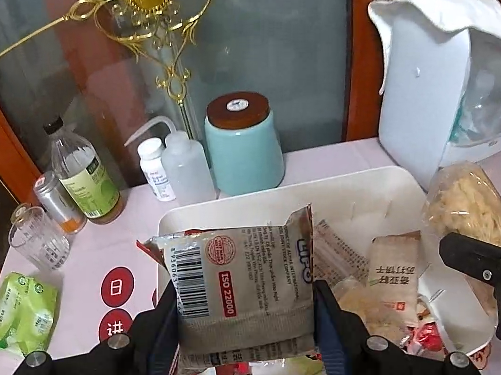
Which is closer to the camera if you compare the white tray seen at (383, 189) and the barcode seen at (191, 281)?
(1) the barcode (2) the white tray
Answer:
(1)
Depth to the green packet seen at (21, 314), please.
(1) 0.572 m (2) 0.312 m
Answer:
(2)
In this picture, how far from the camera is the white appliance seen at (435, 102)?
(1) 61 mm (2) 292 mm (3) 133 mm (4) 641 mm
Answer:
(2)
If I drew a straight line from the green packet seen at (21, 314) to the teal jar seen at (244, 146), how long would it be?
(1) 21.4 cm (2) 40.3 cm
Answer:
(2)
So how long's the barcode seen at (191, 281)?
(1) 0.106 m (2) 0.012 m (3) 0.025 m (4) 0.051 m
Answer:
(3)
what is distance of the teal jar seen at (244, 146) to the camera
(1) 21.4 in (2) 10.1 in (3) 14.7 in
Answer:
(3)
